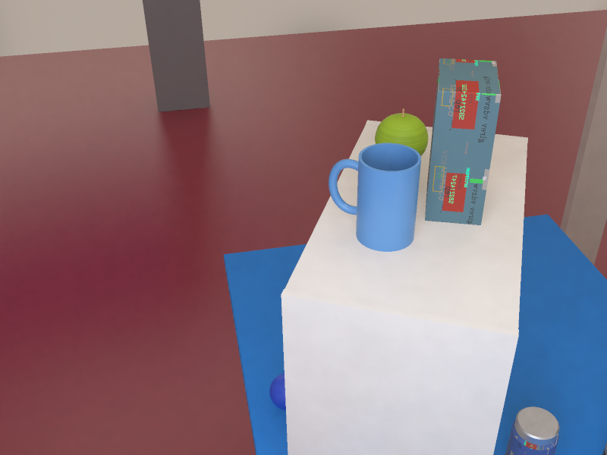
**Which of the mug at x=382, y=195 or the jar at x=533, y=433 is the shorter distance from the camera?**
the mug

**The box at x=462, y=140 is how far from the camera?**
around 29.5 inches

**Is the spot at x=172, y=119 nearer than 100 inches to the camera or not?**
no

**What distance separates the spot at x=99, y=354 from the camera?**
around 94.3 inches

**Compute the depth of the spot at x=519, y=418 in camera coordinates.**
around 36.2 inches

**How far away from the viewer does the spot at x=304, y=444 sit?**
around 32.5 inches

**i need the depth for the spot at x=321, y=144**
around 145.0 inches

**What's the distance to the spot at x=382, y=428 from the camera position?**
around 30.4 inches

